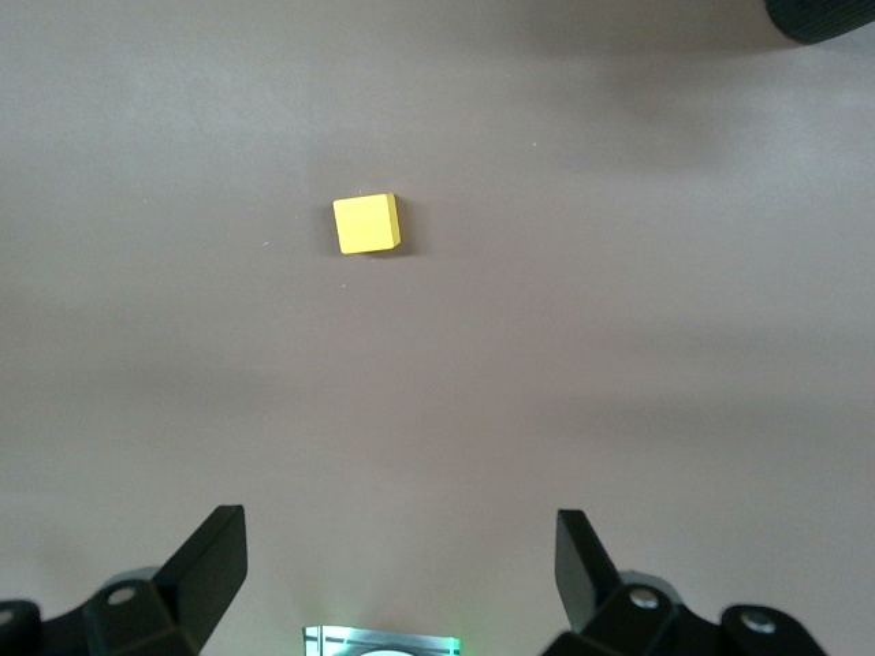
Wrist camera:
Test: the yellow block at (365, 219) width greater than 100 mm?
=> No.
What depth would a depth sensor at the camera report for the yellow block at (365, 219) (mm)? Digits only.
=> 480
